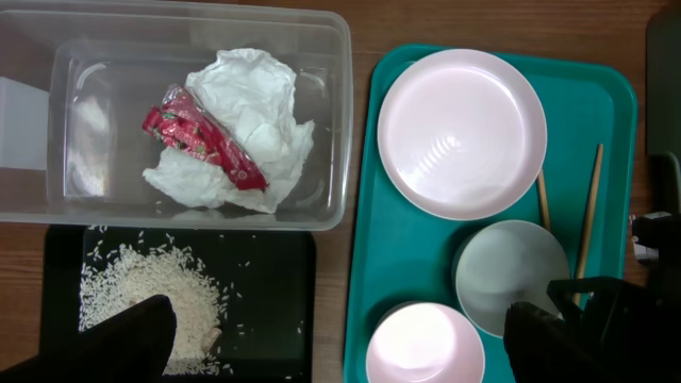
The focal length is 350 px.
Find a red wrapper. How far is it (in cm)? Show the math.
Location: (181, 123)
Opposite edges: (162, 108), (262, 174)
Size in pixels = √((262 - 162)² + (174 - 108)²) = 120 px
True size ≈ 11.7 cm
Depth = focal length × true size / size in pixels = 350 × 11.7 / 120 = 34.1 cm
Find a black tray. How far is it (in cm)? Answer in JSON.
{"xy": [268, 355], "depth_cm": 38.3}
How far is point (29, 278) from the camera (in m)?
0.377
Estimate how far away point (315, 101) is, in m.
0.386
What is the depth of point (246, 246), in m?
0.384
